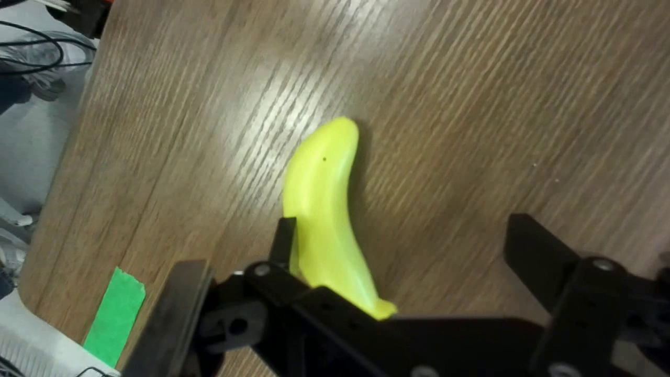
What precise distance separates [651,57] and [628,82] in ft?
0.04

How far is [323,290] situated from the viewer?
0.10 metres

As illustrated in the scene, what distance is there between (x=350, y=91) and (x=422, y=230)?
0.07m

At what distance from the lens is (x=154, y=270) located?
0.22 metres

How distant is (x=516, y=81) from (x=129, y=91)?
0.19 meters

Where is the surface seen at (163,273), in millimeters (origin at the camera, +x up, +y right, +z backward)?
(-47, -98, -218)

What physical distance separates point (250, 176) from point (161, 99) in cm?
6.3

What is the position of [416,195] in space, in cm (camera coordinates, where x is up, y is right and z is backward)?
(-0.2, 3.9, -18.5)

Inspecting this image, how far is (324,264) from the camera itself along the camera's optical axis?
0.17 m

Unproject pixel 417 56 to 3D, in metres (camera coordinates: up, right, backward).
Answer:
(0.061, 0.037, -0.176)

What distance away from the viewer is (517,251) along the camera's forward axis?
0.504 ft

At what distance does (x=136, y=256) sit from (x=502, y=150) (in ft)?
0.67

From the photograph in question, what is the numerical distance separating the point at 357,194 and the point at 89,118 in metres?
0.15

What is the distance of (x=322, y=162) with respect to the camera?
0.17m

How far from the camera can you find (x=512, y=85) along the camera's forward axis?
0.17 meters

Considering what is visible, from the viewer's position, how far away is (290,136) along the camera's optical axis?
0.632ft

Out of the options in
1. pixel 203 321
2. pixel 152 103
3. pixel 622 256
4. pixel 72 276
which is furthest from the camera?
pixel 72 276

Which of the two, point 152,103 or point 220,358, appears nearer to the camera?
point 220,358

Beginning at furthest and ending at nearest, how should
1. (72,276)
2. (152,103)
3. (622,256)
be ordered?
(72,276)
(152,103)
(622,256)

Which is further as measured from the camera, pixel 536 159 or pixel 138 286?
pixel 138 286

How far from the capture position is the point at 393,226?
189 millimetres

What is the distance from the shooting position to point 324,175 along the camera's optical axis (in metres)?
0.17

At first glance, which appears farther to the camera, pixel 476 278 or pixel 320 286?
pixel 476 278
